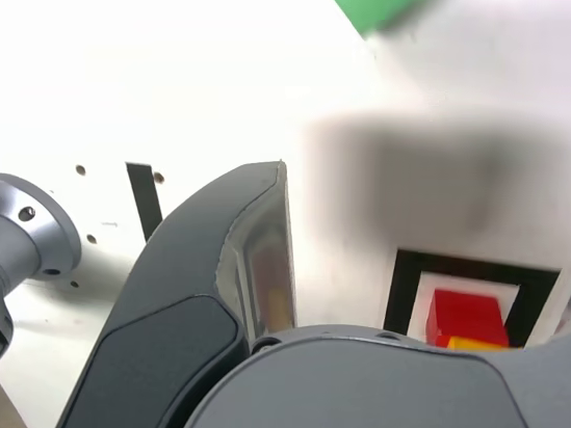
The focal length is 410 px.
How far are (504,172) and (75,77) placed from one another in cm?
26.5

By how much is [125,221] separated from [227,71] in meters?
0.153

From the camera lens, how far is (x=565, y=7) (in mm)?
175

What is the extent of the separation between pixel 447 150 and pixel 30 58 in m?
0.263

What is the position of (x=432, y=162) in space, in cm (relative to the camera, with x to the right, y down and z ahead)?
(8.3, -2.9, 22.9)

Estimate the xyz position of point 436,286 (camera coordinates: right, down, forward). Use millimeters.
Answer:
(102, 49, 276)

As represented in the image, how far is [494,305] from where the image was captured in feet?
0.869

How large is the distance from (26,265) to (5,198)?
0.054m

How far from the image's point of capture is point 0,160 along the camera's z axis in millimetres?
311

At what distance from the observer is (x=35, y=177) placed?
1.022ft

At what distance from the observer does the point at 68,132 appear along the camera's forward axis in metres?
0.280

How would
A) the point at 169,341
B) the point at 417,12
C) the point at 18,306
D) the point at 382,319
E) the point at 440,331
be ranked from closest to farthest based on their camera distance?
the point at 169,341 < the point at 417,12 < the point at 440,331 < the point at 382,319 < the point at 18,306

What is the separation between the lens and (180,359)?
0.065 m

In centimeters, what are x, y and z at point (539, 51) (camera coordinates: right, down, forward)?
(11.9, -7.6, 18.7)

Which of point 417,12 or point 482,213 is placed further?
point 482,213

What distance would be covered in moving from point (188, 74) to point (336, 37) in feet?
0.290

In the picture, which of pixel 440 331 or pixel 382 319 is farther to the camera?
pixel 382 319

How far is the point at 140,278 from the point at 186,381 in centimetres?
2.6

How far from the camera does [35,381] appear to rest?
1.680 ft

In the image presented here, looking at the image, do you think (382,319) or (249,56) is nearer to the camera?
(249,56)

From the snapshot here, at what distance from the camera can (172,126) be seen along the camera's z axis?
0.843ft

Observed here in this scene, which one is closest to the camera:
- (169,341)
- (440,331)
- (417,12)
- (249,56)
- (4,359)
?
(169,341)

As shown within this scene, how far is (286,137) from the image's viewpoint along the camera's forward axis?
242mm
